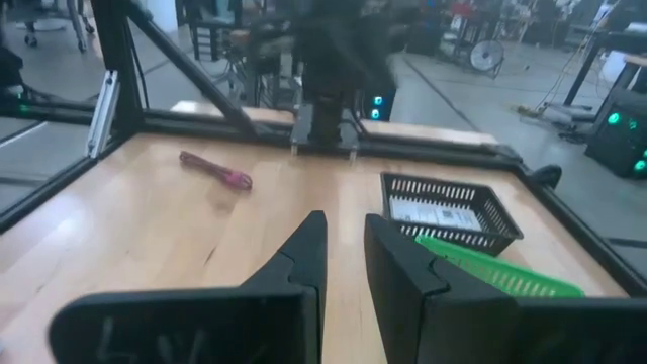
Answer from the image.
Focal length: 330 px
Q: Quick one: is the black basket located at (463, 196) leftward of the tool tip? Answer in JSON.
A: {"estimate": false}
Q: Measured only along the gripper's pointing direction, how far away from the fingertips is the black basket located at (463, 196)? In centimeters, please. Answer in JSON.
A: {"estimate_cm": 31.9}
